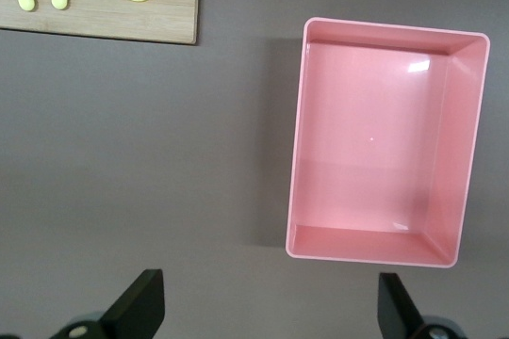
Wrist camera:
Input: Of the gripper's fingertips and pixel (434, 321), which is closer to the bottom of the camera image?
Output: pixel (434, 321)
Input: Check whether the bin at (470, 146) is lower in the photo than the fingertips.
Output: no
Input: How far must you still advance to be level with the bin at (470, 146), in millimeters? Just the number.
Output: 332
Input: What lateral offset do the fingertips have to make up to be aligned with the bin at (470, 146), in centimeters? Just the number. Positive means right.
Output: 24.8
